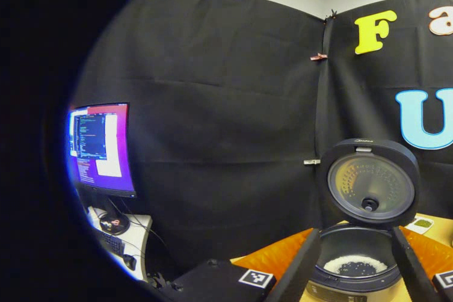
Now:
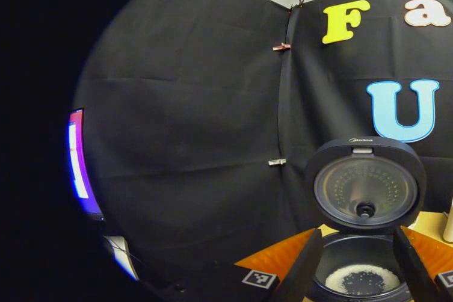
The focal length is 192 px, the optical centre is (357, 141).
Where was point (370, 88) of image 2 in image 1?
[398, 96]
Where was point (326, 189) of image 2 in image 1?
[337, 184]
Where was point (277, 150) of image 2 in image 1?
[313, 151]
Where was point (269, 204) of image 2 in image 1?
[300, 199]
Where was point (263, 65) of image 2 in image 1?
[302, 74]
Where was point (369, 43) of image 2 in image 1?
[397, 53]
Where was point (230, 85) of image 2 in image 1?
[270, 91]
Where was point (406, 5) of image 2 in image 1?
[430, 13]
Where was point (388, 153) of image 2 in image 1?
[385, 153]
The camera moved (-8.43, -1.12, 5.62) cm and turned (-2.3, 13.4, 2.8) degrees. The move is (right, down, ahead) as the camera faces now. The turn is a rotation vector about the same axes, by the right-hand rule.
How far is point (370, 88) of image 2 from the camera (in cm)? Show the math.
In image 1: (398, 96)
Lens distortion: too large to triangulate
Depth by eye: about 87.1 cm
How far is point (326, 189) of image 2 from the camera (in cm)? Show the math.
In image 1: (337, 184)
Lens distortion: too large to triangulate
Depth by eye: about 38.7 cm
